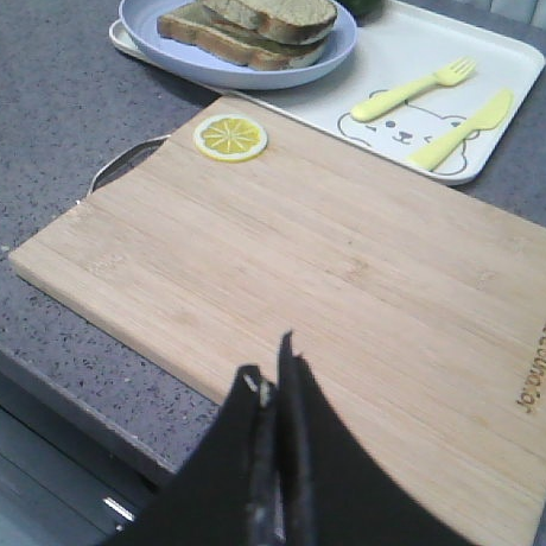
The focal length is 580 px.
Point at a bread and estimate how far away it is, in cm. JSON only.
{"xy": [191, 24], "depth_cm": 54.6}
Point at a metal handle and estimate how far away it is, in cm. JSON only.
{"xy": [120, 160], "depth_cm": 45.6}
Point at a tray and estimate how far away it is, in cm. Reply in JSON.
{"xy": [407, 42], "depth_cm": 62.0}
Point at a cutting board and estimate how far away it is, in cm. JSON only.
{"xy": [442, 315], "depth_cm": 35.9}
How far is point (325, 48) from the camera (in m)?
0.558
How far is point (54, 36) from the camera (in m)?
0.583
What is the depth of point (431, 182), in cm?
44.4
